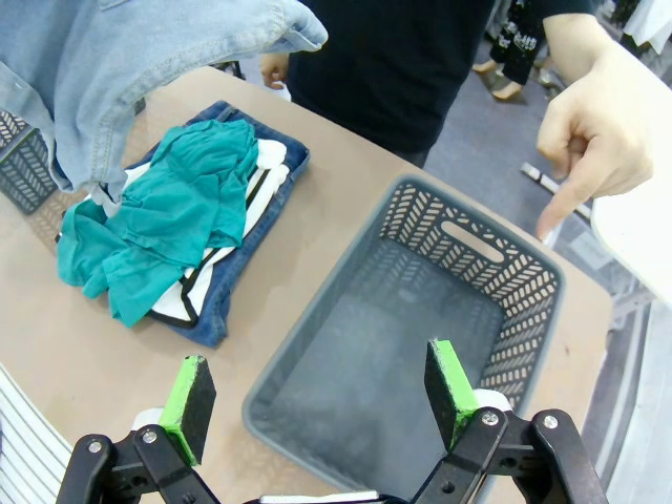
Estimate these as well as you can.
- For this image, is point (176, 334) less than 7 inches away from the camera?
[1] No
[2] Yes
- 1
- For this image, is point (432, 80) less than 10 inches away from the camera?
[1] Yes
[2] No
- 2
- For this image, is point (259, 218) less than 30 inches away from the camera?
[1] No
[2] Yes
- 2
